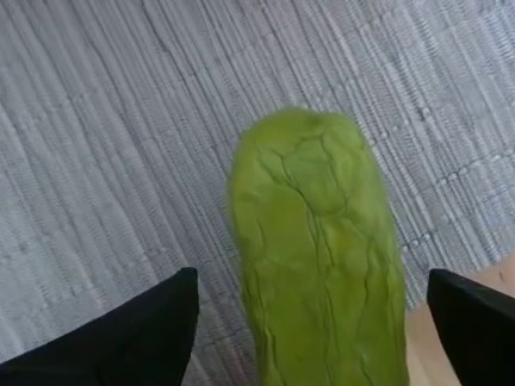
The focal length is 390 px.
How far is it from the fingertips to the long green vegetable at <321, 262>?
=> It measures 18 millimeters.
